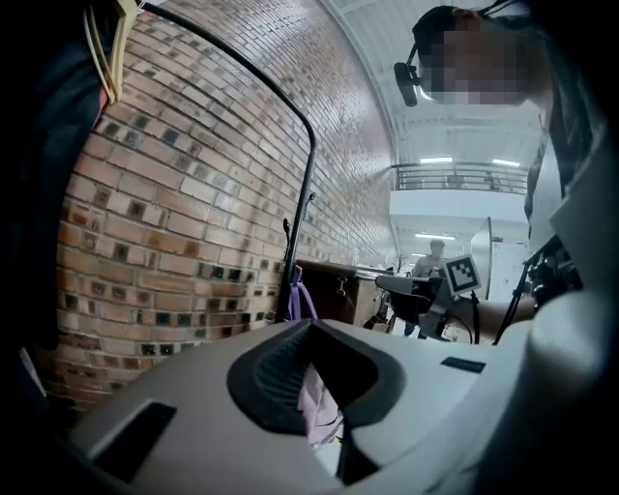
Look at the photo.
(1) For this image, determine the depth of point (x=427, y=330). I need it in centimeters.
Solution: About 19.9 centimeters from the camera.
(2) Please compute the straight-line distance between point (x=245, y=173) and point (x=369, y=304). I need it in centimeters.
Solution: They're about 69.9 centimeters apart.
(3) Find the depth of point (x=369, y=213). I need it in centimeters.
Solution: I'd estimate 189.4 centimeters.
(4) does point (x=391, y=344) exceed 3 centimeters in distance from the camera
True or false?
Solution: True
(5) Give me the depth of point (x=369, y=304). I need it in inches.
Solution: Close to 20.1 inches.
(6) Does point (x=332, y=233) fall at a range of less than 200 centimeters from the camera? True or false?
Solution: True
